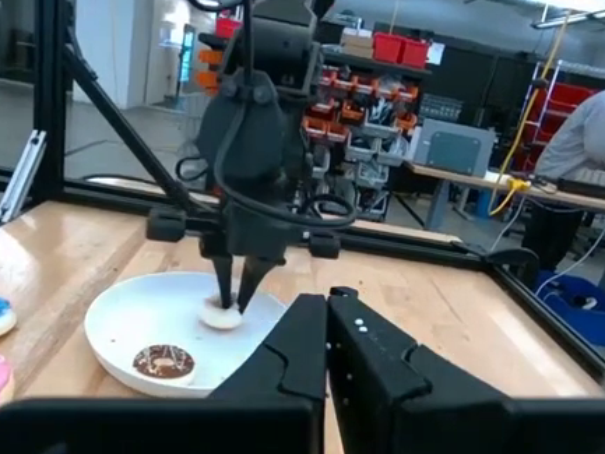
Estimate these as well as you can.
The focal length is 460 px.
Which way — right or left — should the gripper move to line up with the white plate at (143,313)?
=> Left
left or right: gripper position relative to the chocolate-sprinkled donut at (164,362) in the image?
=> Right
